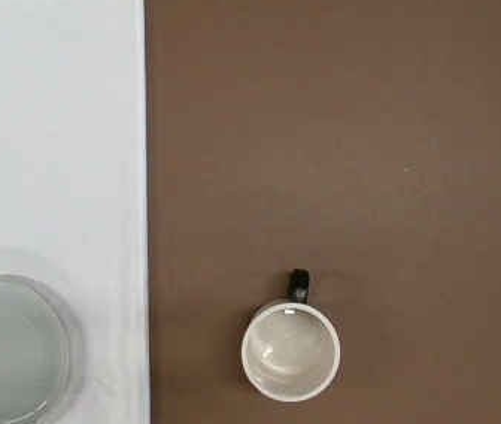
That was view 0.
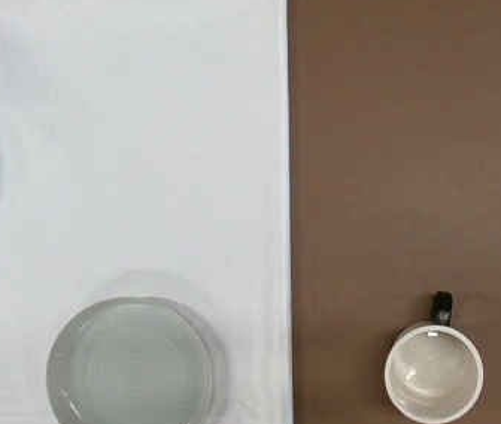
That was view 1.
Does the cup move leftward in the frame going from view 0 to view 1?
No
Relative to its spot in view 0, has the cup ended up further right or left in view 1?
Right
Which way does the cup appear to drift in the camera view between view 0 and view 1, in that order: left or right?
Right
